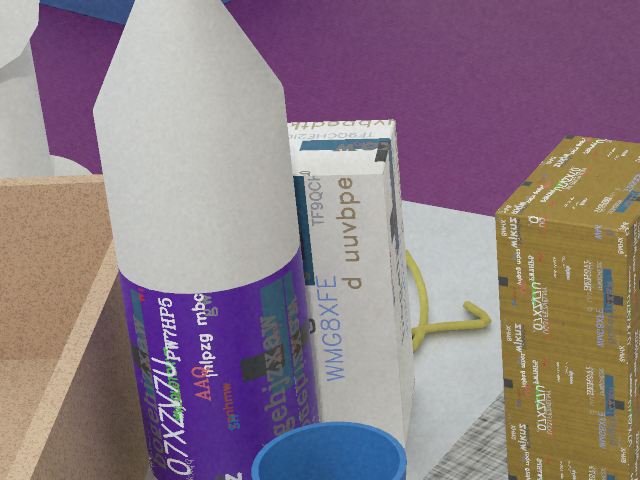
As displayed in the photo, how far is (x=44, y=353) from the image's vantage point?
1.057 meters

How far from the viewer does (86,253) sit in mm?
1022

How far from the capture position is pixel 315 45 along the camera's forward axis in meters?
3.530

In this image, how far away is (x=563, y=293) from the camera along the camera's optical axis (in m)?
0.820

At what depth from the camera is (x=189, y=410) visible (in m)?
0.826

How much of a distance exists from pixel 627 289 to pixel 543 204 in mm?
57

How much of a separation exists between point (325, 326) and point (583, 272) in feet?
0.530

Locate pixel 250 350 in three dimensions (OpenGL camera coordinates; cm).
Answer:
(-3.2, -5.2, -81.2)

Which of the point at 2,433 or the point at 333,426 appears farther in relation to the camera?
the point at 2,433

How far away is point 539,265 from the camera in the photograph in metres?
0.819

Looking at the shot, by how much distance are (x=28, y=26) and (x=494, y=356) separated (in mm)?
362

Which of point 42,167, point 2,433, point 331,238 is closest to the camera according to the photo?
point 331,238

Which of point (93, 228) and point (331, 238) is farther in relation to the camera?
point (93, 228)

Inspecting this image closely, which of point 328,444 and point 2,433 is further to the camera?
point 2,433

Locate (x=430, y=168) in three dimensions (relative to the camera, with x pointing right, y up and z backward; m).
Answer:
(0.188, 0.121, -2.954)

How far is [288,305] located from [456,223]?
37.6 centimetres

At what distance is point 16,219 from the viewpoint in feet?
3.334

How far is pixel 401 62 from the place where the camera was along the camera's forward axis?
11.166 feet

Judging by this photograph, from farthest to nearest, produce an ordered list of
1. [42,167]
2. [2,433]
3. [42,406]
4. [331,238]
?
[42,167] → [2,433] → [331,238] → [42,406]

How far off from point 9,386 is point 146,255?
0.274m

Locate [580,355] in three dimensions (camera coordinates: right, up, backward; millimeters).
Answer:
(124, -55, -831)

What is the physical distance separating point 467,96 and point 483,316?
2.196m

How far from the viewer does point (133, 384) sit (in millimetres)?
922
